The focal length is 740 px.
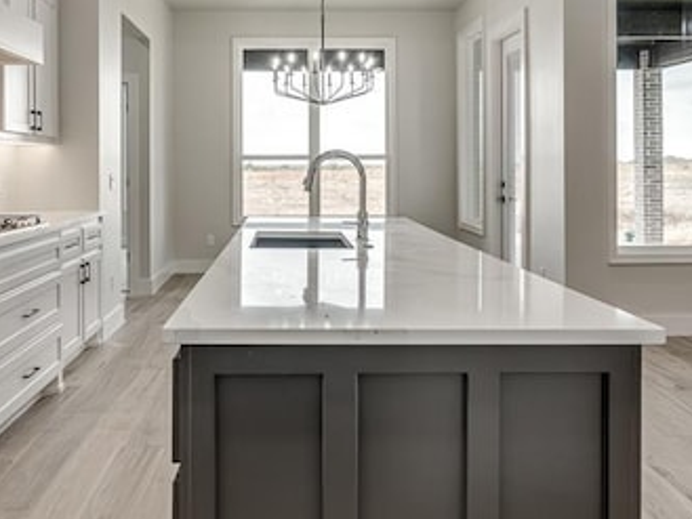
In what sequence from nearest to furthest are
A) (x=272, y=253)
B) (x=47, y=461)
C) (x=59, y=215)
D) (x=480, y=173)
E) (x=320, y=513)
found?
(x=320, y=513) → (x=272, y=253) → (x=47, y=461) → (x=59, y=215) → (x=480, y=173)

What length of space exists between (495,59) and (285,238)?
4.31 metres

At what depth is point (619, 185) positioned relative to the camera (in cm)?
546

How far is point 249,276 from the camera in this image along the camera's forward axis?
2.02 m

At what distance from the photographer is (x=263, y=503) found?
59.8 inches

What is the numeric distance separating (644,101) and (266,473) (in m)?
4.81

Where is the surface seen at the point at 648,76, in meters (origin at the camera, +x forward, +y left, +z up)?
(5.45, -2.14, 1.32)

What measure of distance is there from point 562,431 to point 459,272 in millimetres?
654

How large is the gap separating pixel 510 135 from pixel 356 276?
5.02 metres

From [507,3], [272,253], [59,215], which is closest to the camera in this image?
[272,253]

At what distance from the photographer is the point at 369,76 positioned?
254 inches

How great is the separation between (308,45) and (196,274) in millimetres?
2779

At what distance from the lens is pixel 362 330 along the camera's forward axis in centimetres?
144

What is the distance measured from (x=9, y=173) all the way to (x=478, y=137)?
4756 millimetres

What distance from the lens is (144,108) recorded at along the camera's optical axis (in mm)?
6681

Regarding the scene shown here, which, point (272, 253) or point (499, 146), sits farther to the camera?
point (499, 146)

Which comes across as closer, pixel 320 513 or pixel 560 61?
pixel 320 513

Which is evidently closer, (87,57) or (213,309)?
(213,309)

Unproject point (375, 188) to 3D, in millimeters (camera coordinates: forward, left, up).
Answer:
(8307, -309, 810)

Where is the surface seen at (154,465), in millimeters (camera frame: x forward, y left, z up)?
(3088, 787, -829)

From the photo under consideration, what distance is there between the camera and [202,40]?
782cm

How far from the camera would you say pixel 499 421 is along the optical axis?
1.55m

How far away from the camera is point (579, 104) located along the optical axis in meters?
5.28
